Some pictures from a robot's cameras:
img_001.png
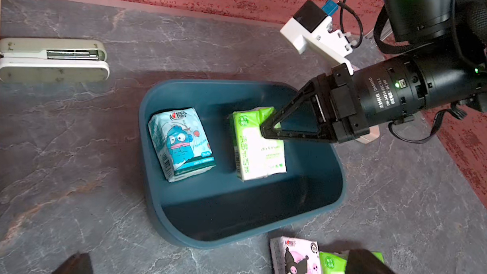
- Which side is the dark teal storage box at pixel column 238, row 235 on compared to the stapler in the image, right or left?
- Right.
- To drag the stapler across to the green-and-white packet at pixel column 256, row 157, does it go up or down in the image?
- Down.
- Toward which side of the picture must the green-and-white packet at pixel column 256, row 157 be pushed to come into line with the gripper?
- Left.
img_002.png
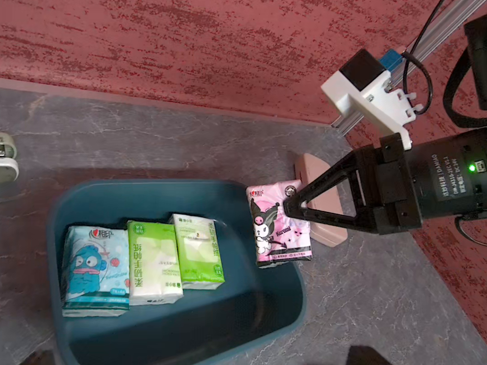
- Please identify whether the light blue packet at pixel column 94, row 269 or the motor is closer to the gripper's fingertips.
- The light blue packet.
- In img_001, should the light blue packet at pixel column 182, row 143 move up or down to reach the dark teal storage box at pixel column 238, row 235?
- Down.
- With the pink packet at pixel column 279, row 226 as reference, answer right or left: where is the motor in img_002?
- Right.
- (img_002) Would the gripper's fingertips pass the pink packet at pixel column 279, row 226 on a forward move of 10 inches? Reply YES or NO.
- YES.
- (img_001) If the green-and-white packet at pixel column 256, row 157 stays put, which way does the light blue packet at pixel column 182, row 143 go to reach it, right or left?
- Right.
